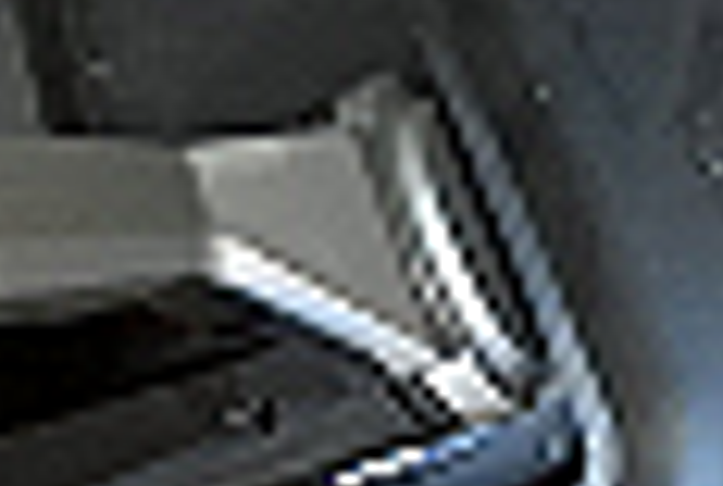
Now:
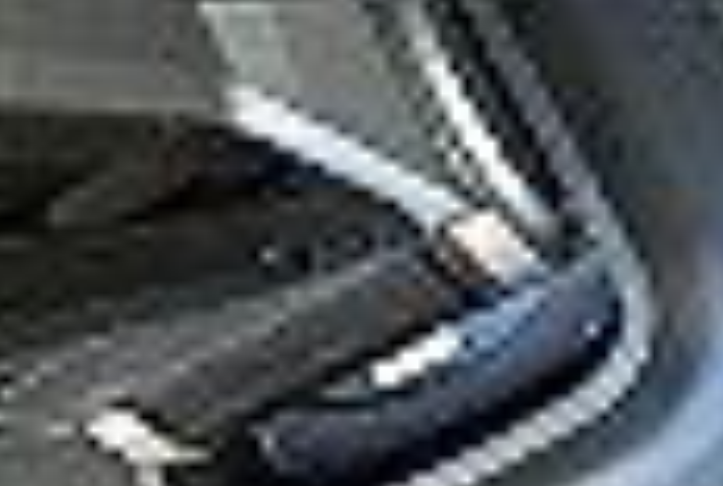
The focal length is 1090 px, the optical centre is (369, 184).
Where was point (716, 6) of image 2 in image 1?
[711, 158]
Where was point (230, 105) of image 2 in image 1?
[209, 256]
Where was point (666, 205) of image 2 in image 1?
[640, 356]
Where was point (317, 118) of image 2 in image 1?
[294, 267]
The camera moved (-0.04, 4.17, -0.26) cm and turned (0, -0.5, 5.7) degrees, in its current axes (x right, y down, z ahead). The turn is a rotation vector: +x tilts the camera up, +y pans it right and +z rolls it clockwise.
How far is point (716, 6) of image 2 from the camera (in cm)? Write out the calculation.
Same point in image 1: (711, 158)
Lens distortion: small
Corrected for the turn = (711, 158) rotated by (0, 0.5, -5.7) degrees = (717, 124)
Shift in y = 124 - 6 = 118 px
Pixels from centre = 124 - 184 = -60 px
Depth = (focal length × move down - pixels from centre × move ahead) / shift = (1090 × 4.17 - (-60) × (-0.26)) / 118 = (4545.3 - 15.6) / 118 = 4529.7 / 118 = 38.4 cm
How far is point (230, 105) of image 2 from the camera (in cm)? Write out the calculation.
Same point in image 1: (209, 256)
Lens distortion: small
Corrected for the turn = (209, 256) rotated by (0, 0.5, -5.7) degrees = (227, 271)
Shift in y = 271 - 105 = 166 px
Pixels from centre = 271 - 184 = 87 px
Depth = (focal length × move down - pixels from centre × move ahead) / shift = (1090 × 4.17 - 87 × (-0.26)) / 166 = (4545.3 - (-22.62)) / 166 = 4567.92 / 166 = 27.5 cm
